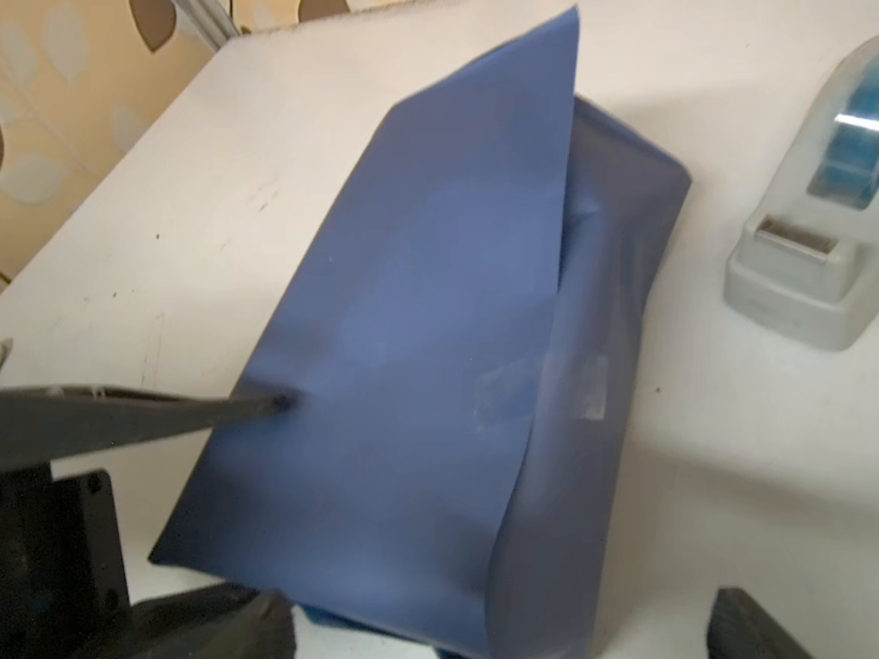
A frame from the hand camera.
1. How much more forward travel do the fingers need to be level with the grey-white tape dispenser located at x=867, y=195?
0.129 m
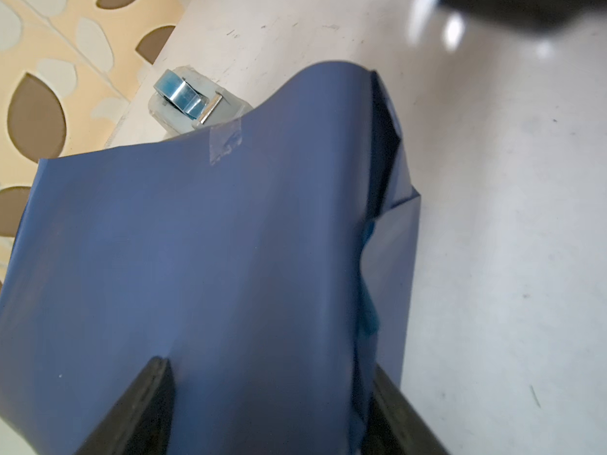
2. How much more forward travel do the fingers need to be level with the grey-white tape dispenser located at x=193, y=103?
0.215 m
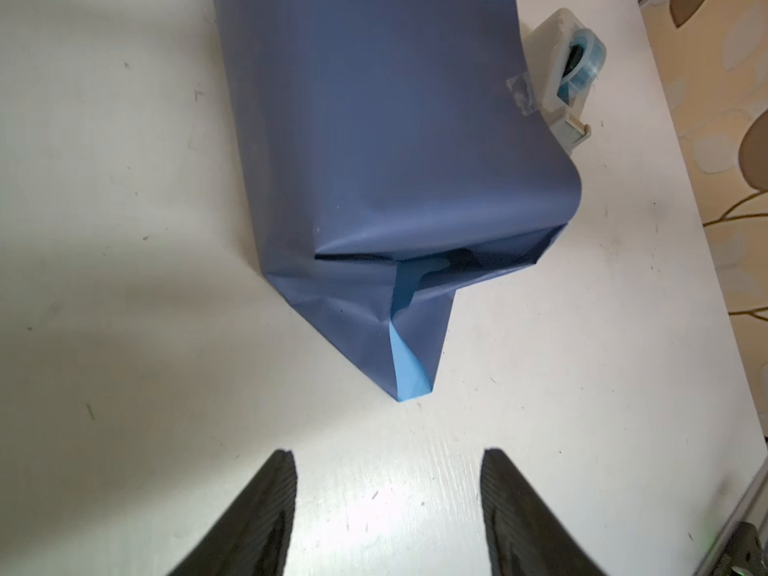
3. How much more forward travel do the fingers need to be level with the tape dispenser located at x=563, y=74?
0.257 m
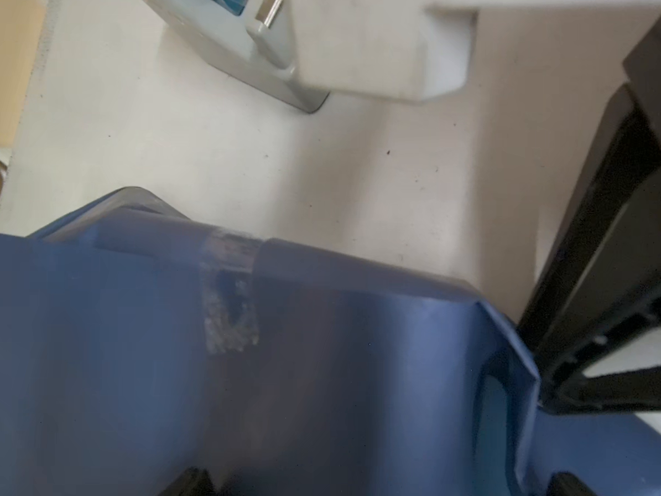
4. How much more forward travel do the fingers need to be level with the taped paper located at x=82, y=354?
0.032 m
